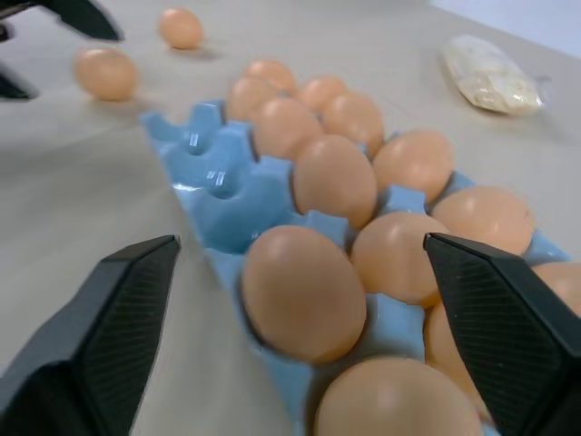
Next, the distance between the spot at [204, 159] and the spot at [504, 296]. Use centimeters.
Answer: roughly 17.6 cm
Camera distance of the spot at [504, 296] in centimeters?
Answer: roughly 6.8 cm
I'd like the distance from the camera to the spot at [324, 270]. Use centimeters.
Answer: roughly 11.7 cm
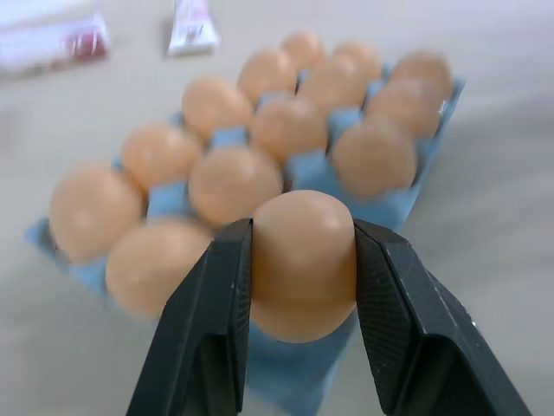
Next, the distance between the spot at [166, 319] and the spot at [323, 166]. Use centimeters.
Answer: roughly 10.6 cm
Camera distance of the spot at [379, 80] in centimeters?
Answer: roughly 20.9 cm
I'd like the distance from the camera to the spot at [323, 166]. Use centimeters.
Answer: roughly 15.2 cm
